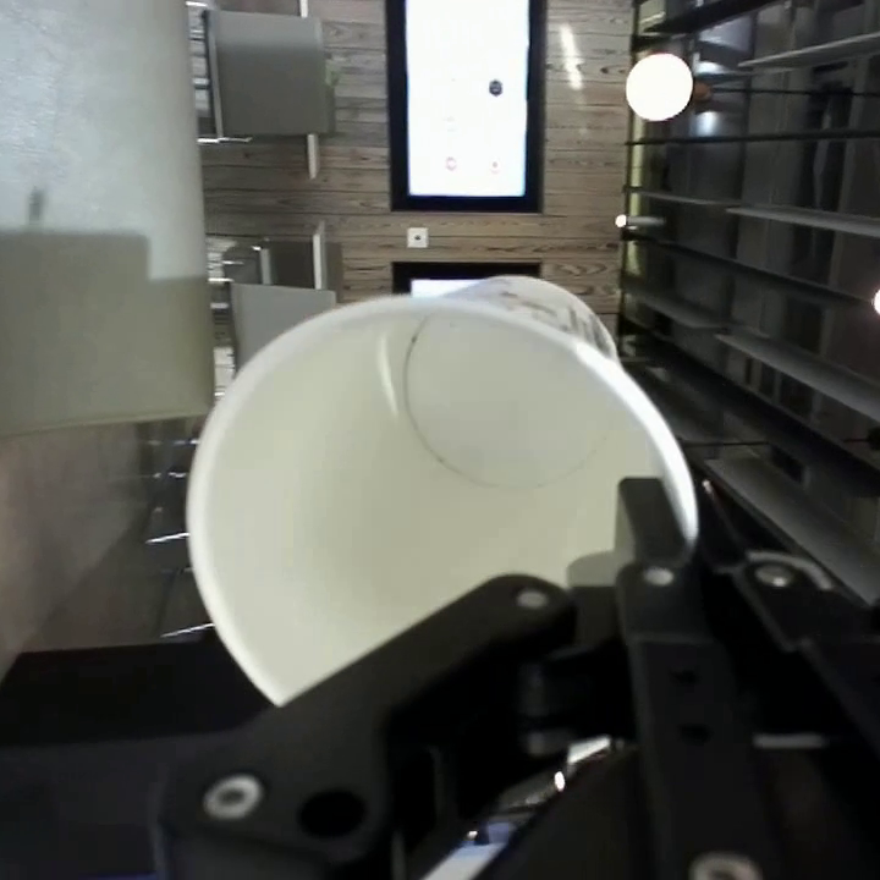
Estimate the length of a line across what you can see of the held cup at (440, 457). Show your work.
True size ≈ 8.4 cm
Edge pixels: (190, 550), (637, 385)
Size in pixels = sqrt((637 - 190)^2 + (550 - 385)^2) = 476 px
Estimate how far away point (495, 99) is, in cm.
356.2
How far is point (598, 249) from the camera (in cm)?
394.3
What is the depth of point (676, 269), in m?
4.133
